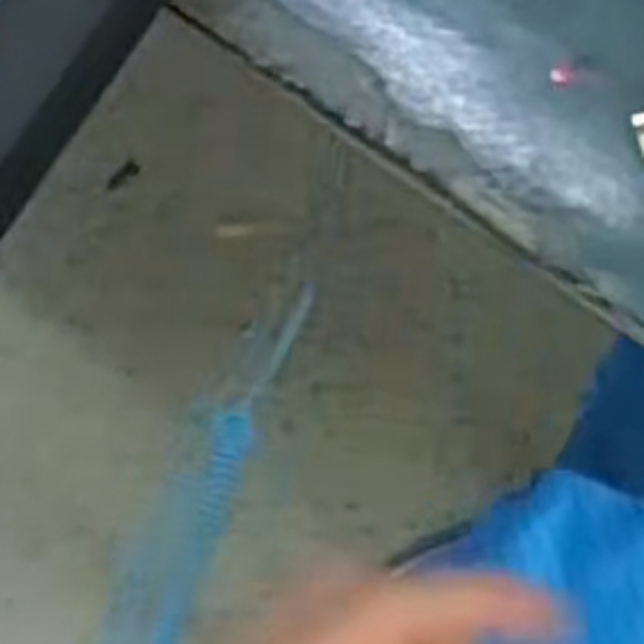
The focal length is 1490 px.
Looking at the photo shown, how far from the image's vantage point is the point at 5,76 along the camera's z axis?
284 millimetres

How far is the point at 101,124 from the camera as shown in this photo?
42.82 inches

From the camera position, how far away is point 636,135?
0.296m

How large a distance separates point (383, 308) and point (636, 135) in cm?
71.3

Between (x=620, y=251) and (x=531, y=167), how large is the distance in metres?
0.025

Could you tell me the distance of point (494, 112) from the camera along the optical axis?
304mm

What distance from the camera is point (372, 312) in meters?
1.013

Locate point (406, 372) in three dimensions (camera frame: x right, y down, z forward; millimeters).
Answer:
(56, 33, 995)

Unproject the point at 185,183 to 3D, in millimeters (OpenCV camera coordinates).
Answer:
(-96, -99, 1062)

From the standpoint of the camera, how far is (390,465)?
39.06 inches

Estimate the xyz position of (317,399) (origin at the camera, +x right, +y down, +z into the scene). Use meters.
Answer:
(-0.003, 0.053, 1.024)

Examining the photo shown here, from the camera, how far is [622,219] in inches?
11.64

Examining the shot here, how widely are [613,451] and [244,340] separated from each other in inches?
25.26

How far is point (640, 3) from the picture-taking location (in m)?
0.304

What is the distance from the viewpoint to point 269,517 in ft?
3.363

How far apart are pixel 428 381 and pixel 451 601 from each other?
664 mm

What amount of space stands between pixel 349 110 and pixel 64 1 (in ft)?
0.200
